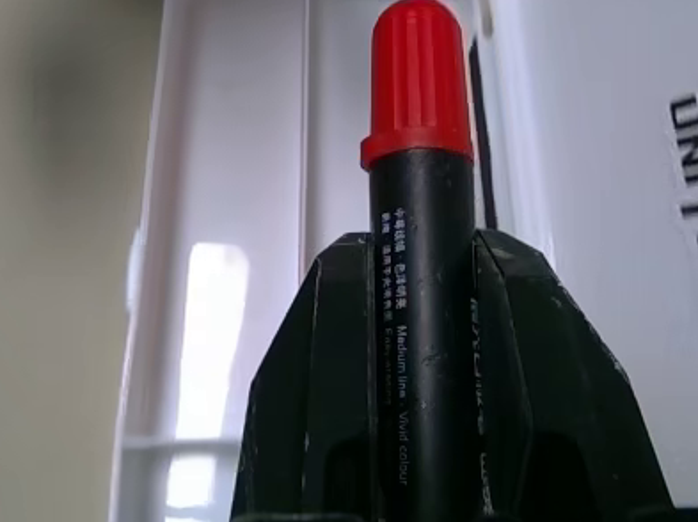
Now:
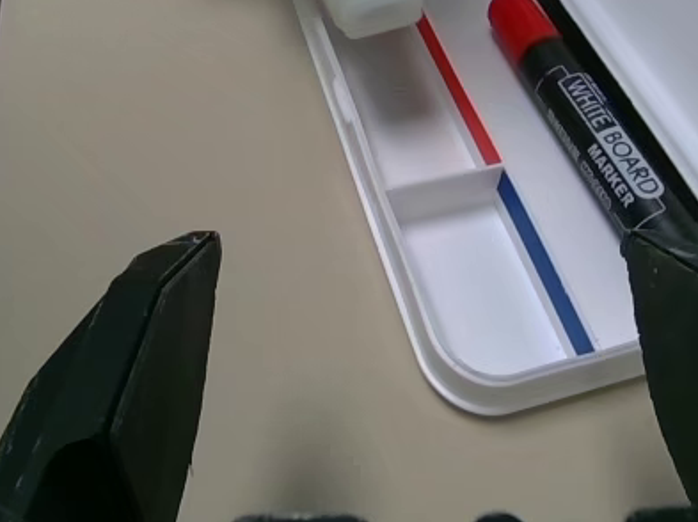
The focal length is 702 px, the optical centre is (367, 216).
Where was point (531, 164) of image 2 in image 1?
hidden
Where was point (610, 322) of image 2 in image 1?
out of view
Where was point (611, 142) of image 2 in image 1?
hidden
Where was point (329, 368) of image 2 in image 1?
out of view
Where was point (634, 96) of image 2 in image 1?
hidden
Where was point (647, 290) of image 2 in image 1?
on the gripper
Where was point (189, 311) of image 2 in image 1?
on the gripper
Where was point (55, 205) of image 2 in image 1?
out of view
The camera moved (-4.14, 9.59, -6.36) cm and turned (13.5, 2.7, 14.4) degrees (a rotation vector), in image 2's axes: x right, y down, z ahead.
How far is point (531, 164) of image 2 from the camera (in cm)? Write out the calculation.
Same point in image 1: hidden, so can't triangulate
Depth by eye ≈ 21.0 cm
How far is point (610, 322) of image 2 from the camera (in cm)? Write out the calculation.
Same point in image 1: out of view, so can't triangulate
Depth by eye ≈ 17.8 cm
